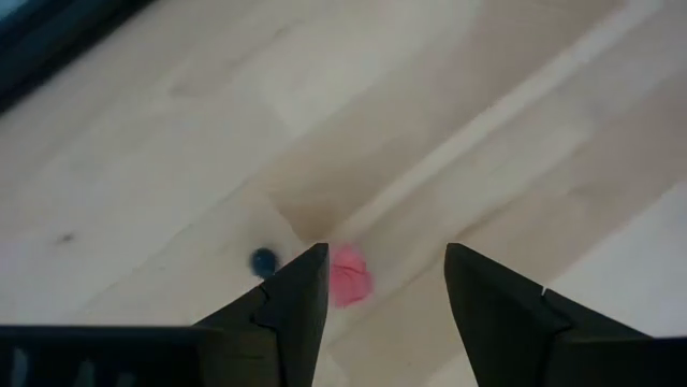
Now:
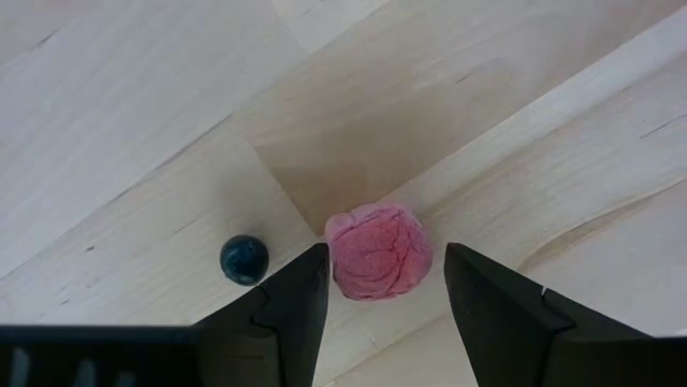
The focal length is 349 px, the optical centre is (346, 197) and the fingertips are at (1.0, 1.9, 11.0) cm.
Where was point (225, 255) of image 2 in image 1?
[254, 260]
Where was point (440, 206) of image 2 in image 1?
[383, 220]
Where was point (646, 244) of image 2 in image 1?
[512, 233]
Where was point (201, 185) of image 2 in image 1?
[232, 221]
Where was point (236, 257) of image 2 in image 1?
[259, 261]
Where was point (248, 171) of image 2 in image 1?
[261, 210]
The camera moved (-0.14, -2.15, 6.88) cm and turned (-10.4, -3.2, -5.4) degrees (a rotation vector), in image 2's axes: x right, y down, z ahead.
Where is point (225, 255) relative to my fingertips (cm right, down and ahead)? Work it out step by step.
In image 1: (254, 260)
Lens distortion: small
With the camera's turn undone = (254, 260) rotated by (10.4, 3.2, 5.4) degrees = (273, 188)
Shift in y = 188 − 255 = -67 px
Pixels from centre = 188 − 197 = -9 px
Depth = (focal length × move down − pixels from centre × move ahead) / shift = (349 × (-2.15) − (-9) × 6.88) / (-67) = (-750.35 − (-61.92)) / (-67) = -688.43 / (-67) = 10.3 cm
Right of the camera = (x − centre x) × depth / focal length = (225 − 346) × 10.3 / 349 = -3.6 cm
Down from the camera = (y − centre y) × depth / focal length = (255 − 197) × 10.3 / 349 = 1.7 cm
From the fingertips = (right, down, depth) − fingertips = (-3.6, 1.7, 10.3) − (1.0, 1.9, 11.0) = (-4.6, -0.2, -0.7) cm
Between the fingers? maybe
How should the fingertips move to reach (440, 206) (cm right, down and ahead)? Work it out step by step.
In image 1: (383, 220)
Lens distortion: small
With the camera's turn undone = (383, 220) rotated by (10.4, 3.2, 5.4) degrees = (404, 161)
Shift in y = 161 − 206 = -45 px
Pixels from centre = 161 − 197 = -36 px
Depth = (focal length × move down − pixels from centre × move ahead) / shift = (349 × (-2.15) − (-36) × 6.88) / (-45) = (-750.35 − (-247.68)) / (-45) = -502.67 / (-45) = 11.2 cm
Right of the camera = (x − centre x) × depth / focal length = (440 − 346) × 11.2 / 349 = 3.0 cm
Down from the camera = (y − centre y) × depth / focal length = (206 − 197) × 11.2 / 349 = 0.3 cm
From the fingertips = (right, down, depth) − fingertips = (3.0, 0.3, 11.2) − (1.0, 1.9, 11.0) = (2.0, -1.6, 0.2) cm
Between the fingers? maybe
